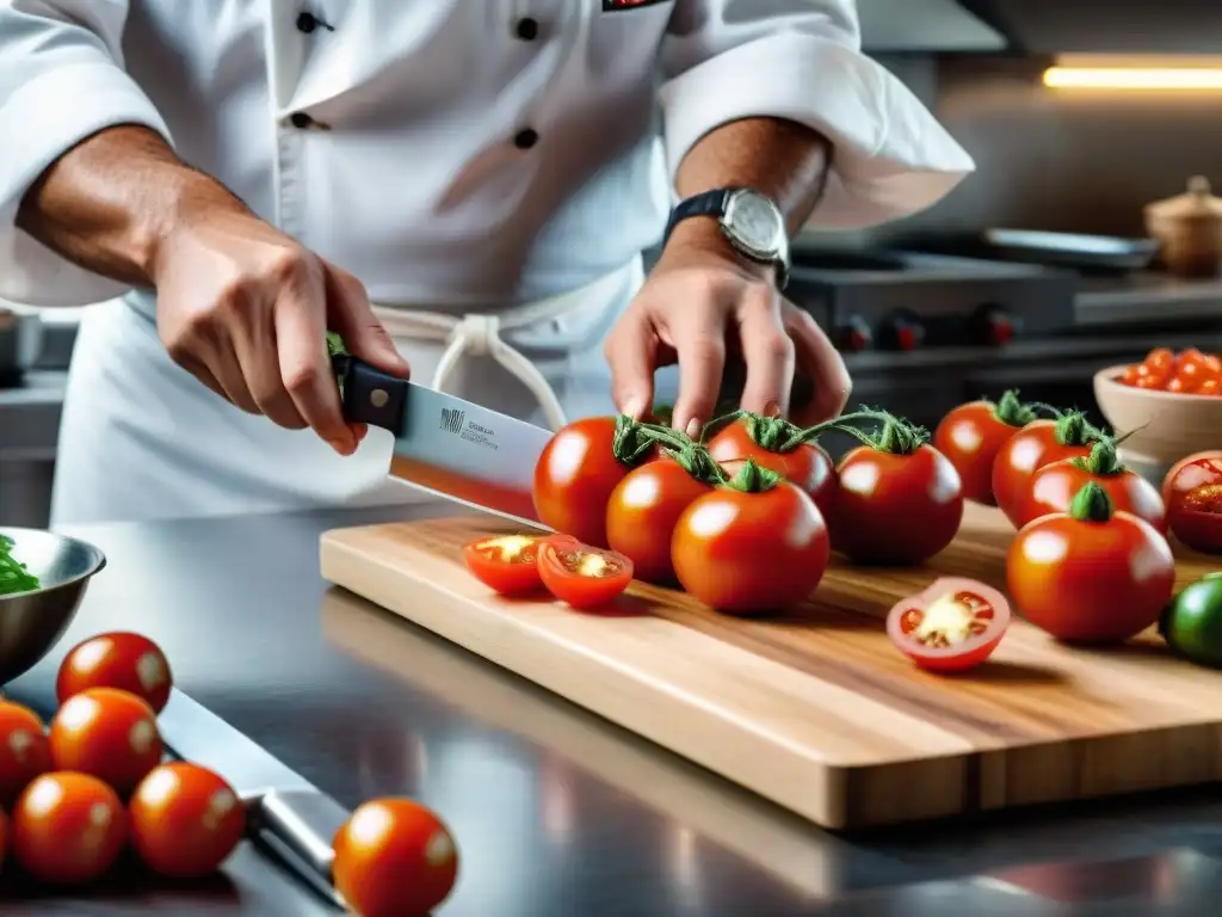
**Do you know how wide the halved tomato at [950, 623] is? (Unit: m)**
About 0.05 m.

**Of the halved tomato at [950, 623] and the wristwatch at [742, 225], which one is farther from the camera?**
The wristwatch.

**Please work out how wide the red tomato at [1090, 571] is. (Unit: m)**
About 0.07 m.

**Who is nearer to the camera, the chef's knife at [446, 439] or the red tomato at [1090, 571]?**
The red tomato.

**Is the breadth of the chef's knife at [446, 439] smaller than 0.03 m? (yes/no)**
No.

